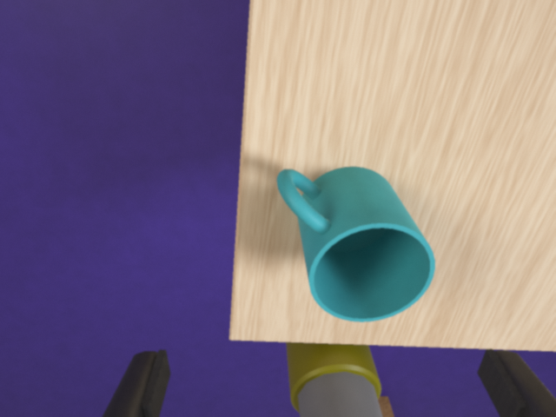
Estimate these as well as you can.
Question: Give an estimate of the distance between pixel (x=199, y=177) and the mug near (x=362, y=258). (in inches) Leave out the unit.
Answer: 37.7

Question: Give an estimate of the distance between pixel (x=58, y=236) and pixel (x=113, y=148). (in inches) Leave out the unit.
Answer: 15.0

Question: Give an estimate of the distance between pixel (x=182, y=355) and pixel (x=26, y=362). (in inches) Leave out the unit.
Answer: 24.2

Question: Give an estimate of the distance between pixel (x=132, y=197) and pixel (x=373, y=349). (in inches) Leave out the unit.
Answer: 44.1

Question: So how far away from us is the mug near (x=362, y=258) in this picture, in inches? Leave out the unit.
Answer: 12.1

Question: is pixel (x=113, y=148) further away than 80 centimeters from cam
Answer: Yes.

